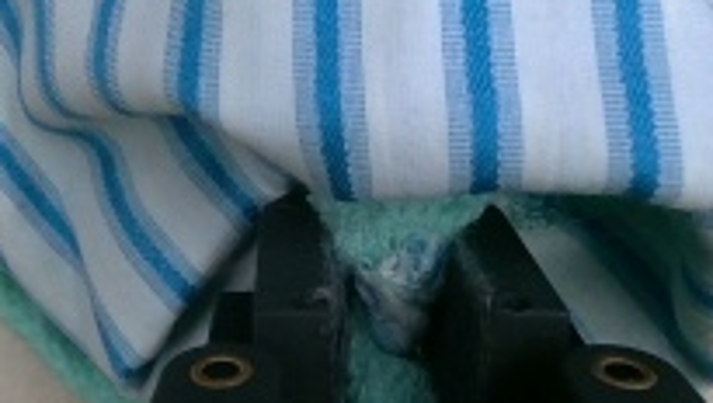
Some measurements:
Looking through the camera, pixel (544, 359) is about 7.7 centimetres away.
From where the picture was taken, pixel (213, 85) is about 7.9 centimetres away.
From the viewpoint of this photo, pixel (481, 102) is 7.5 centimetres away.
